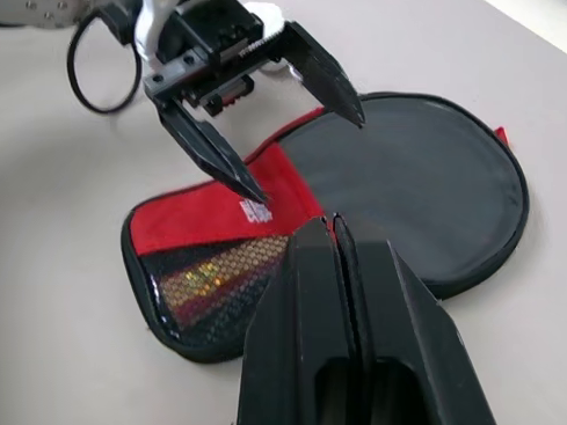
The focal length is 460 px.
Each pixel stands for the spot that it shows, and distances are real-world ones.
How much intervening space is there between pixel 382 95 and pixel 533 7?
0.274m

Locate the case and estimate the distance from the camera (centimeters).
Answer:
(386, 204), 31.6 centimeters

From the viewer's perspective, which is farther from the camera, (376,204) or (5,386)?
(376,204)

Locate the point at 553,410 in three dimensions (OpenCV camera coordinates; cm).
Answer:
(15.0, 11.0, 25.5)

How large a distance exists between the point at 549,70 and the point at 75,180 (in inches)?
16.80

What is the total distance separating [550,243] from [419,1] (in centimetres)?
29.8

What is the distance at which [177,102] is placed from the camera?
0.238 meters

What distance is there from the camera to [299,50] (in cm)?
26.3

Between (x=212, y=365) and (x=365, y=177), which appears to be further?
(x=365, y=177)

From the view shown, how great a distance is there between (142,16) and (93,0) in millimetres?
42

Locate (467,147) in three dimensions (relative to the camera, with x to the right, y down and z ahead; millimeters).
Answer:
(141, -50, 347)

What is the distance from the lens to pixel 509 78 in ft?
1.350

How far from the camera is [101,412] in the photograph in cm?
24.2

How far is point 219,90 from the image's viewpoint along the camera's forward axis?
9.94 inches

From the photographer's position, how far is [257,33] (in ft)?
0.795

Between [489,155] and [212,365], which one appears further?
[489,155]

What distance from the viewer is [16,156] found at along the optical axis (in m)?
0.331

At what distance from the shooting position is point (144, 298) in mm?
271
